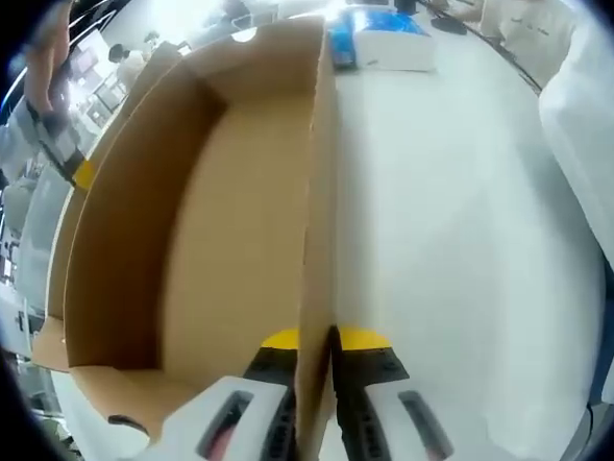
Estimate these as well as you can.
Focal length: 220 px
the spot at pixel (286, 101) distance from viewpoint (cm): 20.1
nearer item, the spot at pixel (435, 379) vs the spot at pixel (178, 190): spot at pixel (435, 379)
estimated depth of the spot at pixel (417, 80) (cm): 19.1
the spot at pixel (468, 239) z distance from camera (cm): 12.3
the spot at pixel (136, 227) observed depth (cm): 13.7
